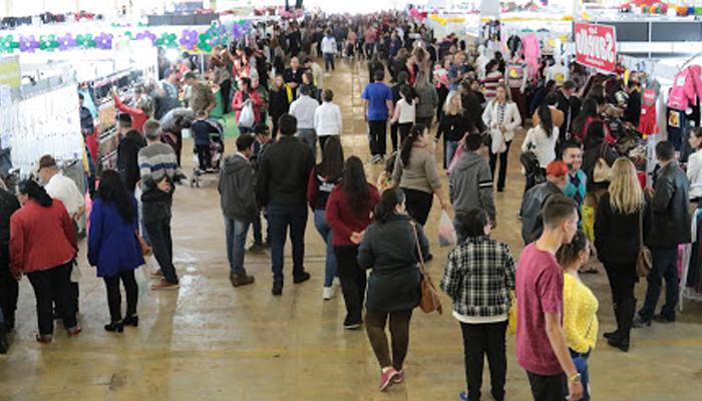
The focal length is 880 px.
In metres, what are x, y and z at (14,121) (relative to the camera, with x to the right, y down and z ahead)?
(-3.53, -0.83, 9.19)

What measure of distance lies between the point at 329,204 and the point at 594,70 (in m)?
9.64

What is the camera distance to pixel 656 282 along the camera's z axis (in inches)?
267

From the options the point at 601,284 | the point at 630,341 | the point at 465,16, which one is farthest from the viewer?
the point at 465,16

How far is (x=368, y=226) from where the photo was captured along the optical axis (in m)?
6.00

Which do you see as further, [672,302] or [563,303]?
[672,302]

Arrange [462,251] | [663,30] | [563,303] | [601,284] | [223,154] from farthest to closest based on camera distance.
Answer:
[663,30] → [223,154] → [601,284] → [462,251] → [563,303]

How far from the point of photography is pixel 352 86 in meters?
26.2

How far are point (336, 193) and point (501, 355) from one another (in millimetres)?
1835

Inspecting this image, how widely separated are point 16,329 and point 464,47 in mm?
18662

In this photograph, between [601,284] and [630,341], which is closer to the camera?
[630,341]

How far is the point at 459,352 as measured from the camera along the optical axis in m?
6.47

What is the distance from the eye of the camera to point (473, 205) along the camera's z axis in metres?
7.20

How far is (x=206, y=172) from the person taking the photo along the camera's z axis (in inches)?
504

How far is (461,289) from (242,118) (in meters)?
8.37

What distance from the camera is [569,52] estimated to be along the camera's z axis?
16.2 metres

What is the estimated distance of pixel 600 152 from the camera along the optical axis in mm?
8156

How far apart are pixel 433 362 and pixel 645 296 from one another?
2.35 meters

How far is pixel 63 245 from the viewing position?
6.58 m

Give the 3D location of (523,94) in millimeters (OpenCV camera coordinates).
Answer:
(3328, -2035, 16859)

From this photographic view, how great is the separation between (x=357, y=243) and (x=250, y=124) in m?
6.94

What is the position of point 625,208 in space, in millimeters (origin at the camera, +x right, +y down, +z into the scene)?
(1931, 53, 6172)
